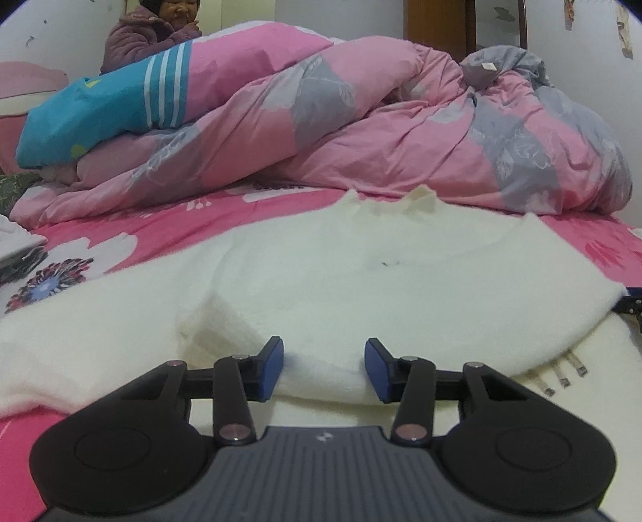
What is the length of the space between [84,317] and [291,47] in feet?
1.866

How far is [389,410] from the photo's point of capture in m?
0.140

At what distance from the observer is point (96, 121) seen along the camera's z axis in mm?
356

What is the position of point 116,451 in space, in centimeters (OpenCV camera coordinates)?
(-4.4, 3.8, 4.3)

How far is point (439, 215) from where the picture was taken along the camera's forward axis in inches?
13.62

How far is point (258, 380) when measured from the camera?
99 millimetres

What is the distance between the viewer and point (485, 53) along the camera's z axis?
536 millimetres

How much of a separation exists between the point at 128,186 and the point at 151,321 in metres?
0.301

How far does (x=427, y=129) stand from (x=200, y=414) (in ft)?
1.720

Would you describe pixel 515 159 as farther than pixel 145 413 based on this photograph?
Yes

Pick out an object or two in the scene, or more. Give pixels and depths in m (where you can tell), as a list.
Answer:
- cream fleece sweater (341,281): 0.230 m
- person (152,36)
- blue striped cover (108,108): 0.351 m
- pink flowered bed sheet (100,240): 0.326 m

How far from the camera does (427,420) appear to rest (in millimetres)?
63

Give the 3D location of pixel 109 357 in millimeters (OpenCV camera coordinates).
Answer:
(-146, 58, 158)

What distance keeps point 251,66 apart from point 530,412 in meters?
0.579

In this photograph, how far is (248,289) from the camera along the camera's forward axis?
22.7 cm

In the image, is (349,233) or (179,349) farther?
(349,233)

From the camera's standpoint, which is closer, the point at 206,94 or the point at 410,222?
the point at 410,222

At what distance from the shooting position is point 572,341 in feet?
0.530
